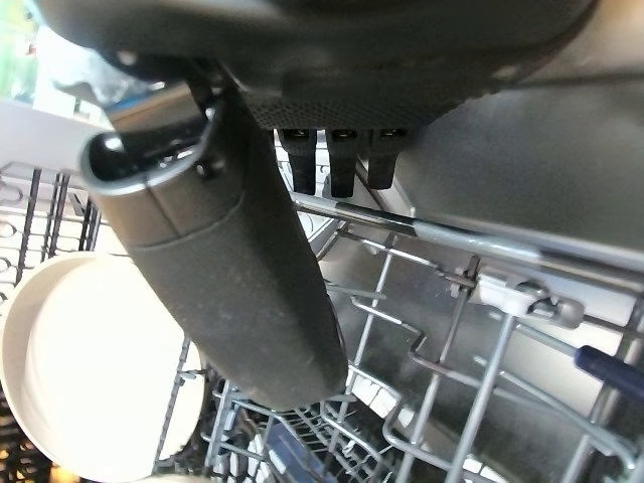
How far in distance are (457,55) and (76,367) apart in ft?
1.219

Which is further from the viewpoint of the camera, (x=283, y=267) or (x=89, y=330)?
(x=89, y=330)

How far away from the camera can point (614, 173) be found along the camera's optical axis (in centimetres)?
11.4

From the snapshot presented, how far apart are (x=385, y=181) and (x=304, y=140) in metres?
0.044

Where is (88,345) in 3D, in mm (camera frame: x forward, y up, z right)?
(281, -86, -215)

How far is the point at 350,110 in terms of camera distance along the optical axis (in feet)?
0.224

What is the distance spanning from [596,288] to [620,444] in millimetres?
65

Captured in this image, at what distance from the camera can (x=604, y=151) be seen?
0.114 meters

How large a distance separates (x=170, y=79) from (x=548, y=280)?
152 mm

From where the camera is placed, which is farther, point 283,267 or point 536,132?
point 536,132

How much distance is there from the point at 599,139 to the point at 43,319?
0.407 metres

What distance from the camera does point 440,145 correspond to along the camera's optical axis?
0.498 ft

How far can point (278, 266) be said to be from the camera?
0.062 metres

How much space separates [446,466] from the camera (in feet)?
0.521

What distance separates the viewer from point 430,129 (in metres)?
0.152

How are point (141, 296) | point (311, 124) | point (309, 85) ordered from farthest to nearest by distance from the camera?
point (141, 296) > point (311, 124) > point (309, 85)

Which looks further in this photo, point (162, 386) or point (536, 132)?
point (162, 386)

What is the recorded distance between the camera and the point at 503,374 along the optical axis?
0.159 m

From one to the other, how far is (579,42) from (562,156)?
1.55 inches

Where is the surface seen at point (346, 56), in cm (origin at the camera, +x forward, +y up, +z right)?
(4.8, 3.1, 0.4)

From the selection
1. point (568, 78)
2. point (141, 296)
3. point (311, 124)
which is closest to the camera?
point (311, 124)

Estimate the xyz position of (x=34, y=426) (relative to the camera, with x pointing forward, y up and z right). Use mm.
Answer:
(280, -163, -269)

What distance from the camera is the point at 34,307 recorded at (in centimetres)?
26.7
